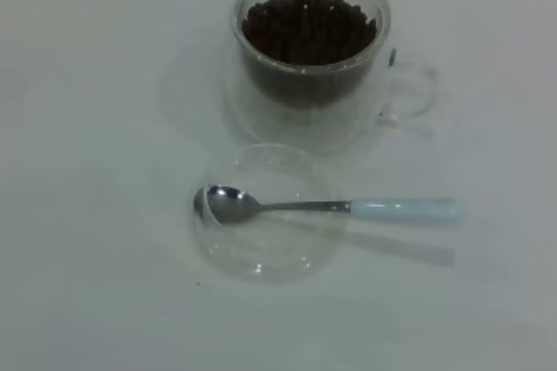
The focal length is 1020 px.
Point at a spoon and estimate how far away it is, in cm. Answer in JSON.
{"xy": [232, 205], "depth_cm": 57.2}
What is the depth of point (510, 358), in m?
0.520
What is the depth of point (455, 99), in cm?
60.7
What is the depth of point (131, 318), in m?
0.536
